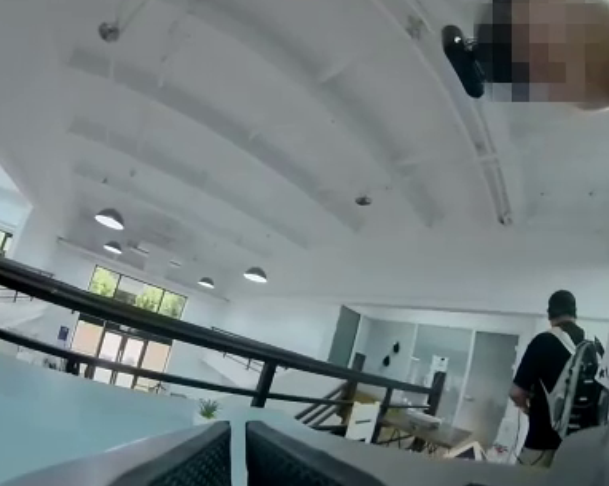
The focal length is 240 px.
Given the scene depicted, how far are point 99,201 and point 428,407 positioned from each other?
7930 mm

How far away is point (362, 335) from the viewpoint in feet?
18.447

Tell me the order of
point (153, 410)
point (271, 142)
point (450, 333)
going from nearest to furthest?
point (153, 410)
point (271, 142)
point (450, 333)

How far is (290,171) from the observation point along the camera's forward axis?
4.056m

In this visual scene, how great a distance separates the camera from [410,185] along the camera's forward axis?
3632 millimetres

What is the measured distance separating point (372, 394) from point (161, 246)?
6.488 metres

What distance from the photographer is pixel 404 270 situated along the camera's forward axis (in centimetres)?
455.2

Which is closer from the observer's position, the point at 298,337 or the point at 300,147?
the point at 300,147

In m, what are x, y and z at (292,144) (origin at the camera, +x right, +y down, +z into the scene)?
(-0.132, -1.443, 3.582)

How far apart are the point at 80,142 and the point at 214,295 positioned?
16.837ft

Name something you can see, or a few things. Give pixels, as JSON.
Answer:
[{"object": "backpack", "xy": [585, 384]}]

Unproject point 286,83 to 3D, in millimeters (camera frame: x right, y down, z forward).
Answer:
(-109, -1652, 2414)

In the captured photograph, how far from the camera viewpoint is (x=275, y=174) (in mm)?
4182

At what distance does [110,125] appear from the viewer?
126.12 inches

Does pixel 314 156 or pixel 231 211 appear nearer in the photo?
pixel 314 156

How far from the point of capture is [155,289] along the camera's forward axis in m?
5.666

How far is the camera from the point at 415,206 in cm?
383.1

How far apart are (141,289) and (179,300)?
3.740 ft
